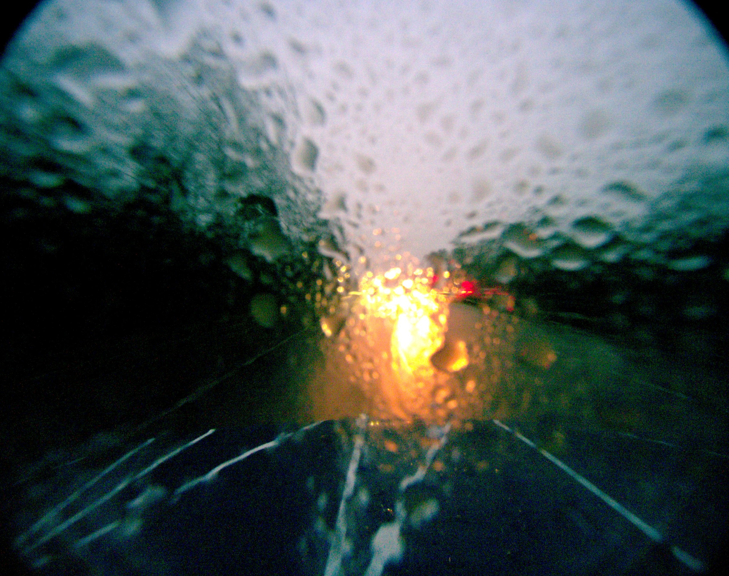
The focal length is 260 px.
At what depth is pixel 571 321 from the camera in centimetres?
1243

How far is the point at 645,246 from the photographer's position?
26.2 meters

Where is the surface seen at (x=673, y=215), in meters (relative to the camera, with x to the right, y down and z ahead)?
(29.70, -7.31, 24.70)

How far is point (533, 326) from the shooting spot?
436 inches

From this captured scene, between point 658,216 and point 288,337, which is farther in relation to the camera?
point 658,216

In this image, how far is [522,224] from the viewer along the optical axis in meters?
53.9

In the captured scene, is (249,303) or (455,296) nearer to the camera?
(249,303)

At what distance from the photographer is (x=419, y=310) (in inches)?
713

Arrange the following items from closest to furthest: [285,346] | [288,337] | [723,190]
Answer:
[285,346], [288,337], [723,190]

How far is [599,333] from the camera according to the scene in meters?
9.45

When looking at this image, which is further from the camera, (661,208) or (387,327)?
(661,208)

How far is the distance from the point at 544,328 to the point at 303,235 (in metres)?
45.0

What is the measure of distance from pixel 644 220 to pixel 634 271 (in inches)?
216

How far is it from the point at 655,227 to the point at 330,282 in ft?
187

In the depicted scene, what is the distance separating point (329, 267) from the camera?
181 feet

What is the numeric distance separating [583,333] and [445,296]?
22999 millimetres

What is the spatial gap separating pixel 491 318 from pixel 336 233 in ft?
124

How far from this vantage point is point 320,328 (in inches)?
438

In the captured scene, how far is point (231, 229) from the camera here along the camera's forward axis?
2161 cm

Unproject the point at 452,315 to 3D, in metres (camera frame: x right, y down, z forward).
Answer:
(4.96, 1.45, 14.75)

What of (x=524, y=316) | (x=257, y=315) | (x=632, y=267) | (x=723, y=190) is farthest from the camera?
(x=632, y=267)

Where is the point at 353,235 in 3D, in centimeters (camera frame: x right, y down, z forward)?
(-231, -980, 4572)

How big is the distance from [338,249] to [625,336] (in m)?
40.2
